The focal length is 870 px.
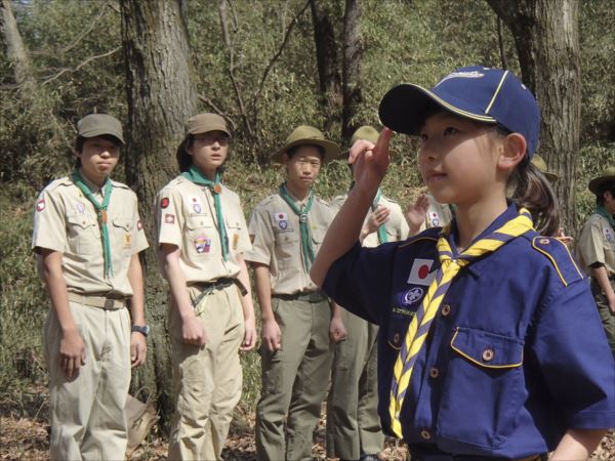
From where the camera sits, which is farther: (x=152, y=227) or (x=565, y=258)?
(x=152, y=227)

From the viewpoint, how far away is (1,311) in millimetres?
9211

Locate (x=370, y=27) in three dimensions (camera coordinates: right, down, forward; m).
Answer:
(1.19, -3.85, 16.48)

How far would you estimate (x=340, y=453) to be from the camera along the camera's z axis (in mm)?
6078

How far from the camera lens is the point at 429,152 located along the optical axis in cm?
222

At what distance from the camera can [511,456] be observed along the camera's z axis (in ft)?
6.67

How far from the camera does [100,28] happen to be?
16719 millimetres

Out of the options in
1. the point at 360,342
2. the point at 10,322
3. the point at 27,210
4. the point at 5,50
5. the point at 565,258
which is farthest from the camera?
the point at 5,50

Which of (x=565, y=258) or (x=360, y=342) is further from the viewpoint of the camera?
(x=360, y=342)

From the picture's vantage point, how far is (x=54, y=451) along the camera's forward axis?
495cm

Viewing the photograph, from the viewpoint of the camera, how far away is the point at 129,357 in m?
5.22

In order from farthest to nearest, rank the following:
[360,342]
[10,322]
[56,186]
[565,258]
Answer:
[10,322] > [360,342] > [56,186] > [565,258]

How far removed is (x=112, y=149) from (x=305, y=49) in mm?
12894

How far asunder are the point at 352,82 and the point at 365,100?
0.43m

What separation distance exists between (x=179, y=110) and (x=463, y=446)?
4.82 m

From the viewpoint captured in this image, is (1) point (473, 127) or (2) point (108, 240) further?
(2) point (108, 240)

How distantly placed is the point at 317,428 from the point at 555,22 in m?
3.77

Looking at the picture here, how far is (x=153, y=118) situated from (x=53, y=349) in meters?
2.15

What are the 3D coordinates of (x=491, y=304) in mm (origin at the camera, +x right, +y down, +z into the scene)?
(446, 180, 2115)

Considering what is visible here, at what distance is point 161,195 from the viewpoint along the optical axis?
5.29 m

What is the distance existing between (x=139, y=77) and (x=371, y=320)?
4341 millimetres

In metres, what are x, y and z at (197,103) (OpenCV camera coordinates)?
(-0.85, -0.97, 6.69)

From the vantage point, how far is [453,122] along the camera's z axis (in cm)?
220
